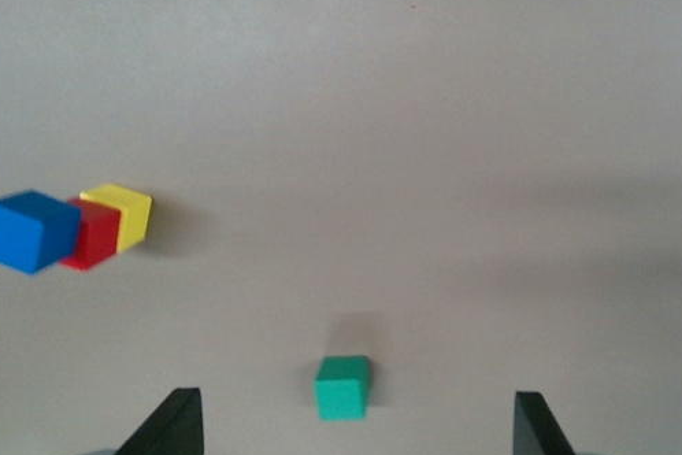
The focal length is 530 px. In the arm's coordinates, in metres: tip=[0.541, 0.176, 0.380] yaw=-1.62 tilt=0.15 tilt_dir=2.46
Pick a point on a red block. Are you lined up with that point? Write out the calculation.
Red block: at (99, 224)
Spot straight below the gripper: (417, 182)
Error right in the picture ≈ -0.287 m
Error up in the picture ≈ -0.023 m
Picture right, in the arm's axes = (cos(yaw), sin(yaw)) = (cos(-1.62), sin(-1.62)) = (-0.049, -0.999)
Picture up, in the arm's axes = (-sin(yaw), cos(yaw)) = (0.999, -0.049)
Move = error right × picture right + error up × picture up = -0.287 × (-0.049, -0.999) + (-0.023) × (0.999, -0.049) = (-0.009, 0.288) m
Goal = tip + move = (0.541, 0.176) + (-0.009, 0.288) = (0.532, 0.464) m
Distance to move = √((-0.009)² + 0.288²) = 0.288 m
Lined up (within 0.02 m)? 0.288 ≥ 0.02, so no
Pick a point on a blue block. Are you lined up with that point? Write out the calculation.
Blue block: at (29, 230)
Spot straight below the gripper: (417, 182)
Error right in the picture ≈ -0.308 m
Error up in the picture ≈ -0.014 m
Picture right, in the arm's axes = (cos(yaw), sin(yaw)) = (cos(-1.62), sin(-1.62)) = (-0.049, -0.999)
Picture up, in the arm's axes = (-sin(yaw), cos(yaw)) = (0.999, -0.049)
Move = error right × picture right + error up × picture up = -0.308 × (-0.049, -0.999) + (-0.014) × (0.999, -0.049) = (0.001, 0.308) m
Goal = tip + move = (0.541, 0.176) + (0.001, 0.308) = (0.542, 0.484) m
Distance to move = √(0.001² + 0.308²) = 0.308 m
Lined up (within 0.02 m)? 0.308 ≥ 0.02, so no
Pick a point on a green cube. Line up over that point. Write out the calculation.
Green cube: at (343, 384)
Spot straight below the gripper: (417, 182)
Error right in the picture ≈ -0.077 m
Error up in the picture ≈ -0.207 m
Picture right, in the arm's axes = (cos(yaw), sin(yaw)) = (cos(-1.62), sin(-1.62)) = (-0.049, -0.999)
Picture up, in the arm's axes = (-sin(yaw), cos(yaw)) = (0.999, -0.049)
Move = error right × picture right + error up × picture up = -0.077 × (-0.049, -0.999) + (-0.207) × (0.999, -0.049) = (-0.203, 0.087) m
Goal = tip + move = (0.541, 0.176) + (-0.203, 0.087) = (0.338, 0.263) m
Distance to move = √((-0.203)² + 0.087²) = 0.221 m
Already lined up (within 0.02 m)? 0.221 ≥ 0.02, so no
